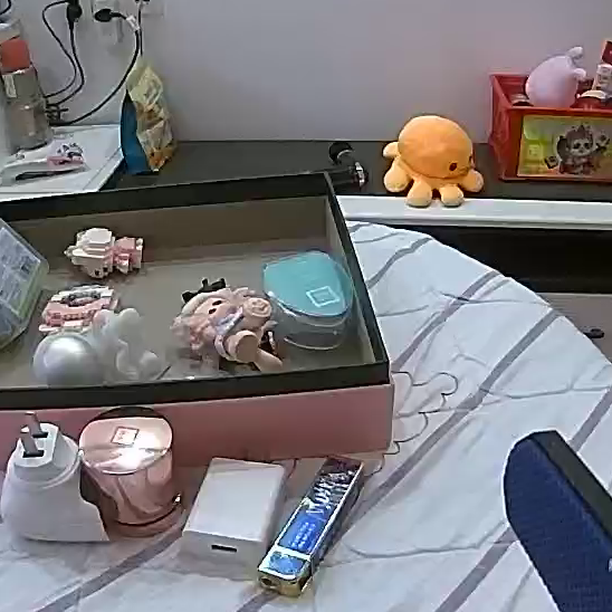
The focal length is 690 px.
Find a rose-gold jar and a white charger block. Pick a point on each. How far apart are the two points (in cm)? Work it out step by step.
Rose-gold jar: at (123, 447), depth ≈ 31.4 cm
White charger block: at (235, 508), depth ≈ 31.0 cm
Difference in the image plane ≈ 6.0 cm
Depth difference = 31.4 − 31.0 = 0.4 cm
Straight-line distance = √(difference in the image plane² + depth difference²) = √(6.0² + 0.4²) = 6.0 cm
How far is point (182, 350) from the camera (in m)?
0.44
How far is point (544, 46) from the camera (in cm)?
135.3
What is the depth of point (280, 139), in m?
1.59
